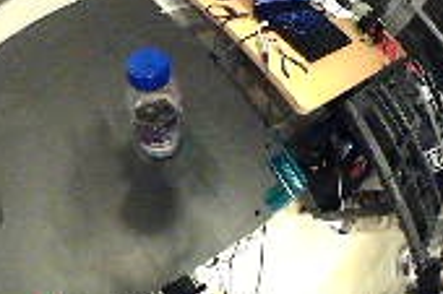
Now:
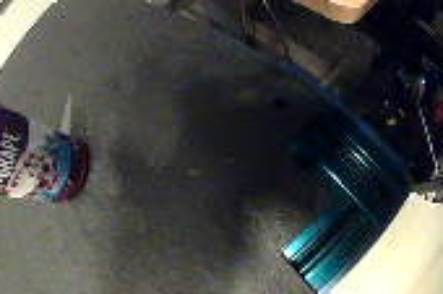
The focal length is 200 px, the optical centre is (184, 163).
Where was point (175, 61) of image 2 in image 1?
[228, 111]
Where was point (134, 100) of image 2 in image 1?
[206, 122]
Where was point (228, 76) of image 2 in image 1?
[250, 129]
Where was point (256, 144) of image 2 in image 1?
[256, 157]
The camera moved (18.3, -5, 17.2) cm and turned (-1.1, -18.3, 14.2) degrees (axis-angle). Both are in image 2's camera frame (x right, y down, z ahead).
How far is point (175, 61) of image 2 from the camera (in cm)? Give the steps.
Match in image 1: (228, 111)
Lens distortion: too large to triangulate
Estimated depth ≈ 16.9 cm
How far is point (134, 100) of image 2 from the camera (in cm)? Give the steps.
Match in image 1: (206, 122)
Lens distortion: small
Corrected for the turn = (206, 122) rotated by (1.1, 18.3, -14.2) degrees = (262, 102)
Parallax in x = 262 − 134 = 128 px
Pixels from centre = 262 − 184 = 78 px
Depth = (focal length × move right − pixels from centre × move ahead) / parallax = (200 × 18.3 − 78 × 17.2) / 128 = (3660 − 1341.6) / 128 = 2318.4 / 128 = 18.1 cm
